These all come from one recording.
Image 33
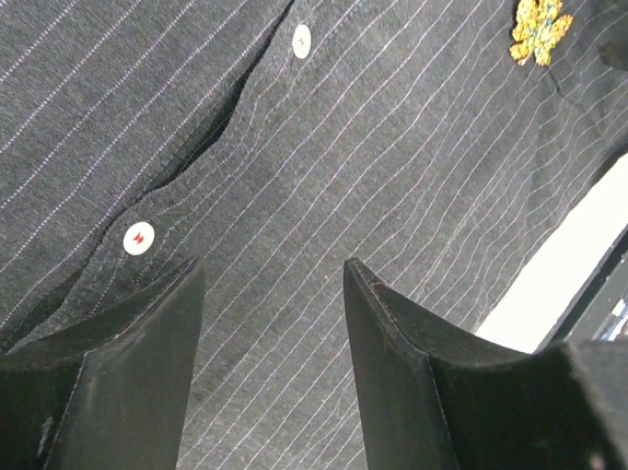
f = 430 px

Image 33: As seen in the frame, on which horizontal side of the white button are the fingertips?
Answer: right
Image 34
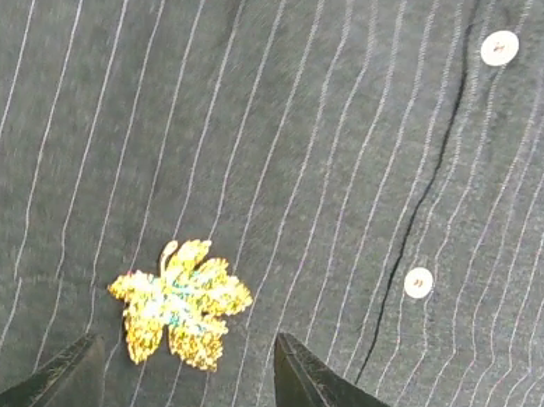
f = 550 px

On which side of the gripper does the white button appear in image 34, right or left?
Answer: right
